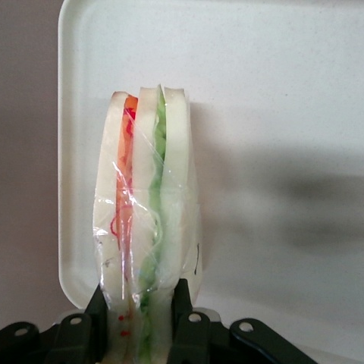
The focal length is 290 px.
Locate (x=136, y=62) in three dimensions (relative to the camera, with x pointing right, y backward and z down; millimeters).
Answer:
(-31, -203, -83)

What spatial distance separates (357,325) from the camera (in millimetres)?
223

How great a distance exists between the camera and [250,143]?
203mm

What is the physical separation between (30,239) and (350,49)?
28.7 centimetres

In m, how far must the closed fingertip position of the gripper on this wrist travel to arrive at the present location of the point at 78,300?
0.135

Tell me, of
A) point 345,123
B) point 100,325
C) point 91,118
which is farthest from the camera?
point 91,118

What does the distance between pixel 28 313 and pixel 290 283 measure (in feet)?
0.847

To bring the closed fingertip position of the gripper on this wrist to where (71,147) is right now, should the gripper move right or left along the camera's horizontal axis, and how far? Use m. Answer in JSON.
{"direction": "left", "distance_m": 0.064}

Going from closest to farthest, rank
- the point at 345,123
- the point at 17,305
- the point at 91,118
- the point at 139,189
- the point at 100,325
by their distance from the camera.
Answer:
the point at 100,325
the point at 139,189
the point at 345,123
the point at 91,118
the point at 17,305

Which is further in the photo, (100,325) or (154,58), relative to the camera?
(154,58)

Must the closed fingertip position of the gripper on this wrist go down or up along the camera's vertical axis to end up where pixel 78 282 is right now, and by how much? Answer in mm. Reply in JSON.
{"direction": "down", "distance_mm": 38}

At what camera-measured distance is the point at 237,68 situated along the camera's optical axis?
19.2 cm

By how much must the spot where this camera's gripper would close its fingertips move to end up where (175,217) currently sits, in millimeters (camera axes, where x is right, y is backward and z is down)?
(20, 16, -37)

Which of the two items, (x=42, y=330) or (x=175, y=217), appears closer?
(x=175, y=217)

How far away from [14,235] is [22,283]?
0.053 m

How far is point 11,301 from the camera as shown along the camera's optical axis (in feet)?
0.962

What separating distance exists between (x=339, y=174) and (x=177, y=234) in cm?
12.2

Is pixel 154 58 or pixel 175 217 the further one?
pixel 154 58

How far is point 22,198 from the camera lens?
0.254 m

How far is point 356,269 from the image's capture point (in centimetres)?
21.2

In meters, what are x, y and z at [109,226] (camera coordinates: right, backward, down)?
(-0.035, -0.140, 0.021)

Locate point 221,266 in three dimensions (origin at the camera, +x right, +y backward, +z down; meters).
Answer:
(0.031, -0.232, 0.066)

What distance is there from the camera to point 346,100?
186 mm

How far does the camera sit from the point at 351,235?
207 millimetres

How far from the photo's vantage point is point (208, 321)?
11.3 cm

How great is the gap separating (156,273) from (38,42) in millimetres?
191

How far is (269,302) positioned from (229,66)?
17.7 cm
